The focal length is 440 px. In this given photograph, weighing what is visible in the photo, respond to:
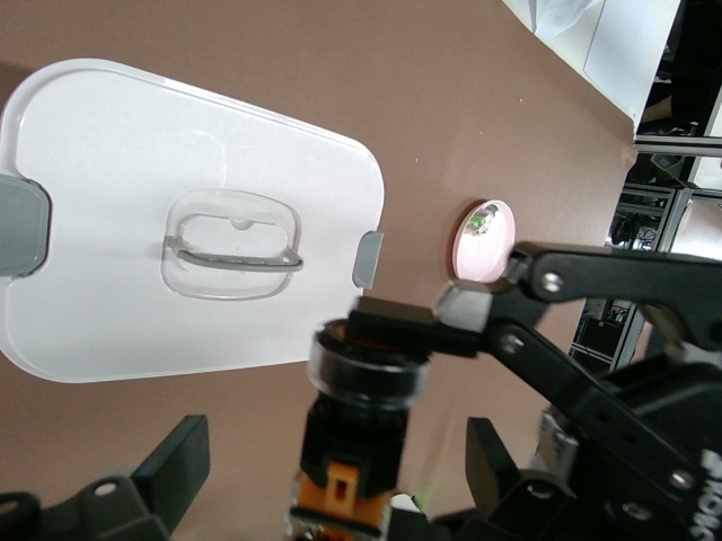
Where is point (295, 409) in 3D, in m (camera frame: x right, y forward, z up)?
(-0.107, 0.673, -0.207)

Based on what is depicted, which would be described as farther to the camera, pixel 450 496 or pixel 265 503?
pixel 450 496

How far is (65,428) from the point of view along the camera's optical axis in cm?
47.5

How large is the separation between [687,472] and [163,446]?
181 mm

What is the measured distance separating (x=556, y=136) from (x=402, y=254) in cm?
47.6

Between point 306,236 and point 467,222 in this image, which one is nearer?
point 306,236

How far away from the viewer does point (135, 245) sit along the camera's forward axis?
32.6cm

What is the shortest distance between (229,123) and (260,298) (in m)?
0.156

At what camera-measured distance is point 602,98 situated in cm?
100.4

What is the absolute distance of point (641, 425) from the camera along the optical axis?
16.2 centimetres

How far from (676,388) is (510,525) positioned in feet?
0.403

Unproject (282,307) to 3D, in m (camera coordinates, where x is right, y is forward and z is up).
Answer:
(-0.080, 0.428, -0.031)

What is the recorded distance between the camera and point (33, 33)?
14.65 inches

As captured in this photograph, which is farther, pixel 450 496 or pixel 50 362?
pixel 450 496

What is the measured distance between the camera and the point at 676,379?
0.569 feet

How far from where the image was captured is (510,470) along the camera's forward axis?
115mm

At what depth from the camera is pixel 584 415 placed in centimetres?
17.0
